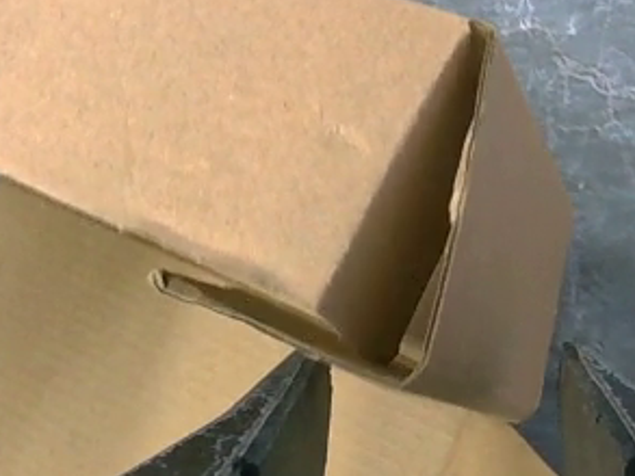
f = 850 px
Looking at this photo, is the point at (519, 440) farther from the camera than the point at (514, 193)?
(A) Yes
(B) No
A
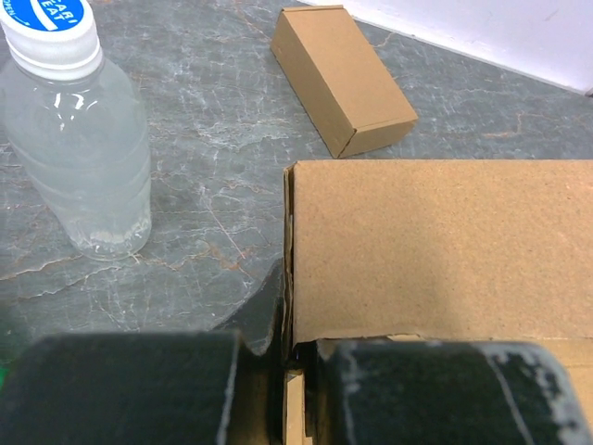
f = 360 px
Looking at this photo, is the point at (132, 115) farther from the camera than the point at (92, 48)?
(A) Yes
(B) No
A
